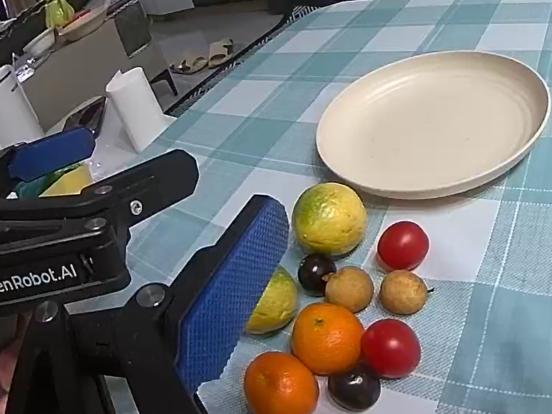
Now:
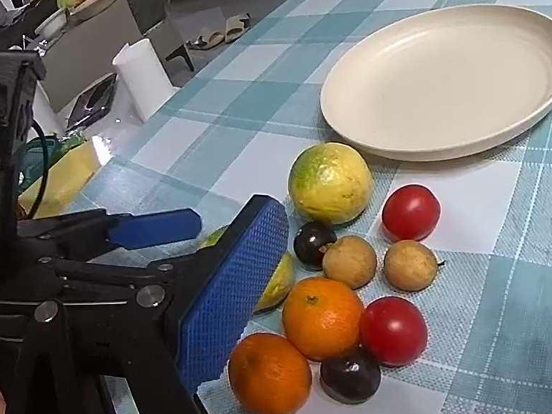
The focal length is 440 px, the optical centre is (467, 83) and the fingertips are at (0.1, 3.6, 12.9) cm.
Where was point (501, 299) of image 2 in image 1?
[483, 320]
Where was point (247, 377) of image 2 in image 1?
[262, 391]
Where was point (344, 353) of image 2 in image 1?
[347, 368]
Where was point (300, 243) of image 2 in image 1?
[304, 273]
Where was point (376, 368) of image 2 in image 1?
[376, 381]
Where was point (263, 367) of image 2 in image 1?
[277, 381]
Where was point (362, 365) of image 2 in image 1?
[364, 378]
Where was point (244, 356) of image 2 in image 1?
[259, 372]
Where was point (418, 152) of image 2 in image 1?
[408, 191]
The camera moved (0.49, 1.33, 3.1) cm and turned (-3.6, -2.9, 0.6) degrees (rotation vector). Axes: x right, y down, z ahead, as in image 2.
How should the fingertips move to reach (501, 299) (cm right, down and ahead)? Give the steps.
Match in image 1: (483, 320)
Lens distortion: too large to triangulate
Depth by eye ≈ 18.9 cm
Right of the camera ≈ 1.6 cm
Down from the camera ≈ 10.2 cm
From the fingertips = (right, down, depth) − fingertips = (1.6, 10.2, 18.9) − (0.1, 3.6, 12.9) = (1.5, 6.6, 6.0) cm
Between the fingers? no
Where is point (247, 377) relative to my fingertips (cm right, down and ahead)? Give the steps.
Match in image 1: (262, 391)
Lens distortion: noticeable, but triangulation still works here
Corrected for the turn = (262, 391) rotated by (3.6, 2.9, -0.6) degrees = (299, 347)
Parallax in x = 299 − 247 = 52 px
Pixels from centre = 299 − 467 = -168 px
Depth = (focal length × move right − pixels from centre × move ahead) / parallax = (440 × 0.49 − (-168) × 3.1) / 52 = (215.6 − (-520.8)) / 52 = 736.4 / 52 = 14.2 cm
Right of the camera ≈ -9.7 cm
Down from the camera ≈ 12.9 cm
From the fingertips = (right, down, depth) − fingertips = (-9.7, 12.9, 14.2) − (0.1, 3.6, 12.9) = (-9.8, 9.3, 1.3) cm
Between the fingers? no
